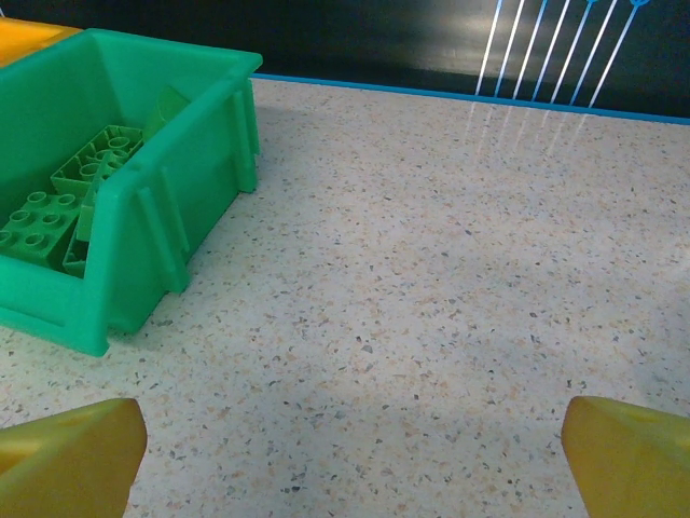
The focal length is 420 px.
[INFO] distance camera to point [271, 124]: 14 inches
[INFO] camera range to point [161, 259]: 8 inches
[INFO] direct distance point [218, 158]–point [455, 371]: 7 inches
[INFO] measured distance point [223, 204] to point [271, 124]: 5 inches
[INFO] point [97, 141] → point [378, 259] length: 8 inches
